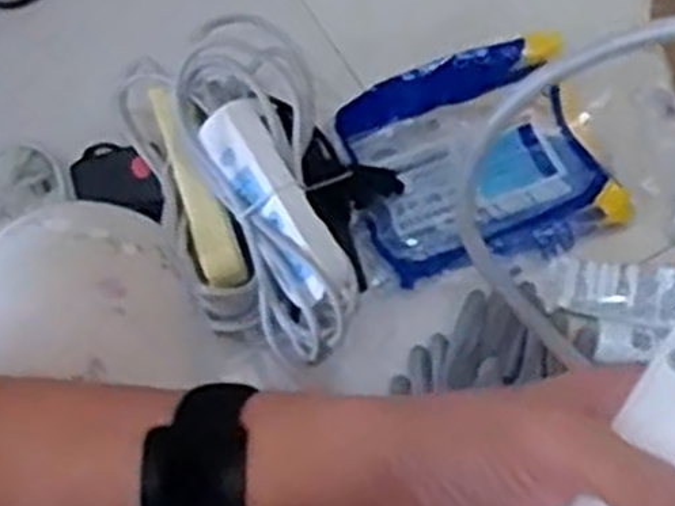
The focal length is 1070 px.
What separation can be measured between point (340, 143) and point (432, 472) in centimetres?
67.6

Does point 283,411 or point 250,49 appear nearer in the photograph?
point 283,411

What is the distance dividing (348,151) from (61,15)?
0.397 metres

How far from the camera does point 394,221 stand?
983 mm

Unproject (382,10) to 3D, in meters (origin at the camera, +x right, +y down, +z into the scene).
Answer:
(0.054, -0.294, 1.285)

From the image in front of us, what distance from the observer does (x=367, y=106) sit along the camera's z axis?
99.5cm

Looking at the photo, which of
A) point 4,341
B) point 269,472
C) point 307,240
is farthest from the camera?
point 307,240

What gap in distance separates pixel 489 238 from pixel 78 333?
61.6 cm

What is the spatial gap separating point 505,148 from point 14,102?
56.5cm

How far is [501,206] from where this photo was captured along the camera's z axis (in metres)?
1.020

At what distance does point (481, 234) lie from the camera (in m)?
0.988

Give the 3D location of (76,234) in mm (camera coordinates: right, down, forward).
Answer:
(-109, -8, 442)

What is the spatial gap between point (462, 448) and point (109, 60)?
3.189 ft

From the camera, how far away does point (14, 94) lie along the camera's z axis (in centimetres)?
119.4

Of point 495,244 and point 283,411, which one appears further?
point 495,244

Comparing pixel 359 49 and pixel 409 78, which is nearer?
pixel 409 78

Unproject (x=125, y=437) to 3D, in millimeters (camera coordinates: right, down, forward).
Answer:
(-71, 62, 358)

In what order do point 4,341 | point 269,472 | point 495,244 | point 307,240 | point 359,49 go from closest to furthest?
1. point 269,472
2. point 4,341
3. point 307,240
4. point 495,244
5. point 359,49

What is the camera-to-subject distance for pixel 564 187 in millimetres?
1031

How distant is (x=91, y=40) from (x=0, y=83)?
0.114 meters

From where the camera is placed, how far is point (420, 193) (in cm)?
100.6

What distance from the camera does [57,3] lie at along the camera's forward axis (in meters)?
1.144

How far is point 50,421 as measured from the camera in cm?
36.5
